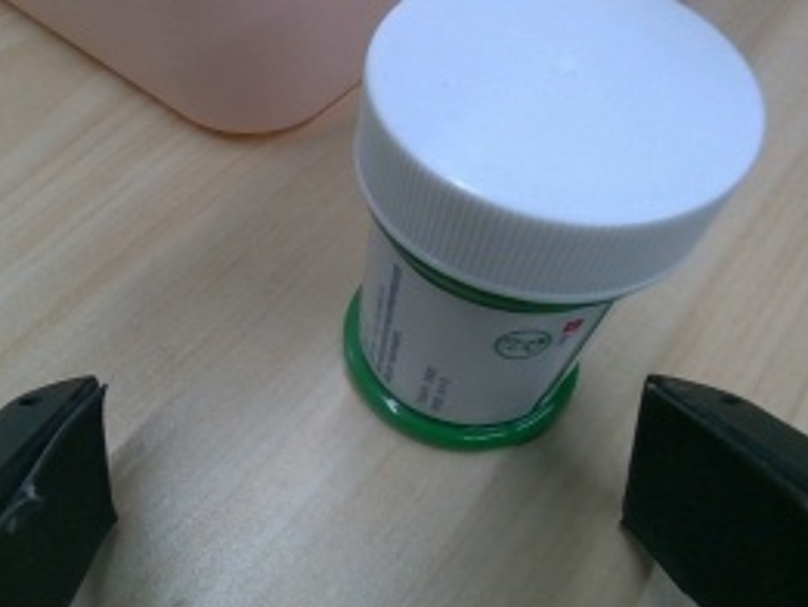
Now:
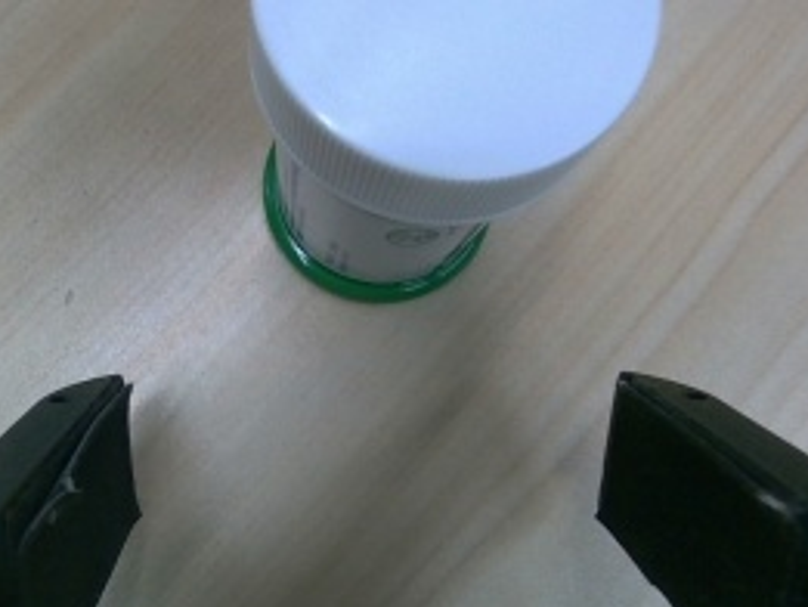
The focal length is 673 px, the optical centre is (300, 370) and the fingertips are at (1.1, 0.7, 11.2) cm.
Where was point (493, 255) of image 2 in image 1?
[587, 403]
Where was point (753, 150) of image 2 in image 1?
out of view
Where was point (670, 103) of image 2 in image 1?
[735, 258]
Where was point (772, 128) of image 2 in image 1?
out of view
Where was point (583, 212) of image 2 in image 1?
[671, 359]
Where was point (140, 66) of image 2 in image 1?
[222, 242]
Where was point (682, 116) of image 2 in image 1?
[749, 269]
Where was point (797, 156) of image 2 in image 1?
out of view
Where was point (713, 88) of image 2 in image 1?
[772, 244]
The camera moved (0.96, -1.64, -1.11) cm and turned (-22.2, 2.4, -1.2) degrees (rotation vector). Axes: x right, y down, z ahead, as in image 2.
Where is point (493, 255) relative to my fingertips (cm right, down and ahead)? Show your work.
Match in image 1: (587, 403)
Lens distortion: small
With the camera's turn undone = (587, 403) rotated by (22.2, -2.4, 1.2) degrees = (571, 141)
Disparity in y = 141 − 255 = -114 px
Pixels from centre = 141 − 370 = -229 px
Depth = (focal length × move down − pixels from centre × move ahead) ÷ disparity = (673 × (-1.64) − (-229) × (-1.11)) ÷ (-114) = (-1103.72 − 254.19) ÷ (-114) = -1357.91 ÷ (-114) = 11.9 cm
Right of the camera = (x − centre x) × depth ÷ focal length = (493 − 300) × 11.9 ÷ 673 = 3.4 cm
Down from the camera = (y − centre y) × depth ÷ focal length = (255 − 370) × 11.9 ÷ 673 = -2.0 cm
Offset = (right, down, depth) − fingertips = (3.4, -2.0, 11.9) − (1.1, 0.7, 11.2) = (2.3, -2.7, 0.7) cm
If I closed now, would that point be between the fingertips? no
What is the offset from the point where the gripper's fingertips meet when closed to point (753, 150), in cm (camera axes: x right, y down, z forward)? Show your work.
Match in image 1: out of view, so can't triangulate
Depth by eye ≈ 12.3 cm
Right of the camera = (x − centre x) × depth ÷ focal length = (753 − 300) × 12.3 ÷ 673 = 8.3 cm
Down from the camera = (y − centre y) × depth ÷ focal length = (150 − 370) × 12.3 ÷ 673 = -4.0 cm
Offset = (right, down, depth) − fingertips = (8.3, -4.0, 12.3) − (1.1, 0.7, 11.2) = (7.2, -4.7, 1.1) cm
If I closed now, would that point be between the fingertips? no
